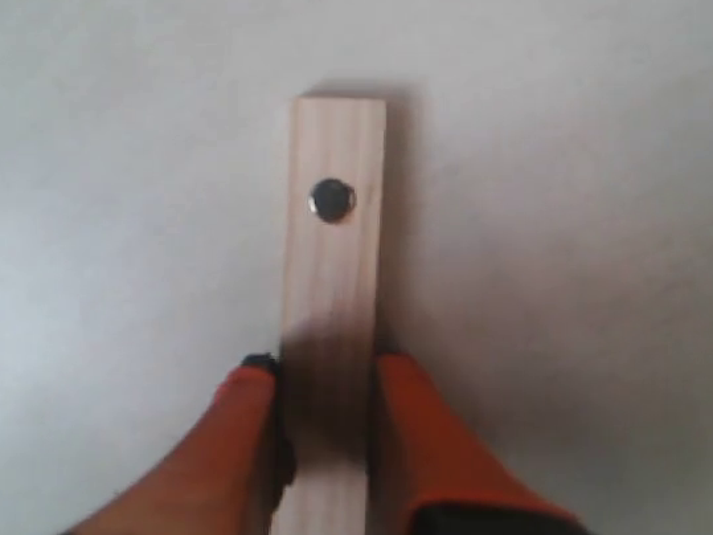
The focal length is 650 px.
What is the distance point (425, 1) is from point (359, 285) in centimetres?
5.1

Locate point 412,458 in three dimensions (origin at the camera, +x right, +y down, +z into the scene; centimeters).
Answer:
(0.7, 2.3, 8.1)

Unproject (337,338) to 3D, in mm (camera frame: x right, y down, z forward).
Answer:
(-3, 12, 114)

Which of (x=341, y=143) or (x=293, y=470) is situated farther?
(x=341, y=143)

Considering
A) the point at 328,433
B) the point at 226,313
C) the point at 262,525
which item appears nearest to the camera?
the point at 262,525

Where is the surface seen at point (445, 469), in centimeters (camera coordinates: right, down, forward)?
(1.0, 2.3, 7.7)

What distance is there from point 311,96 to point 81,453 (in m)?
0.087

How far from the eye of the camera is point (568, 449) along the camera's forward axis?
128mm

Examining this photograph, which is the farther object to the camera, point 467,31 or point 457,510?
point 467,31

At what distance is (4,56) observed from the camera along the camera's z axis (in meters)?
0.120

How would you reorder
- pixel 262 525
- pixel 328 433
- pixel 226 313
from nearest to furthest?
pixel 262 525 < pixel 328 433 < pixel 226 313

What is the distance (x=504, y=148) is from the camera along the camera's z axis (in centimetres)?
11.8

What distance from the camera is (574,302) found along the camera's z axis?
0.123 m

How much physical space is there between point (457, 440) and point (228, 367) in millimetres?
59

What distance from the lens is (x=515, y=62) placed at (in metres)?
0.114

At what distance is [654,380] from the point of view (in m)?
0.125

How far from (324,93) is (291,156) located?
1.6cm

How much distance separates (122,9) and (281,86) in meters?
0.033

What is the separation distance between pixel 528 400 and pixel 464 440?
45mm

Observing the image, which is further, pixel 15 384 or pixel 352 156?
pixel 15 384

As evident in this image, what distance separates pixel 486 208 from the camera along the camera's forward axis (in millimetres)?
120

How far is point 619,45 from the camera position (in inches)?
4.43

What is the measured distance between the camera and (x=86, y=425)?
13.5 centimetres
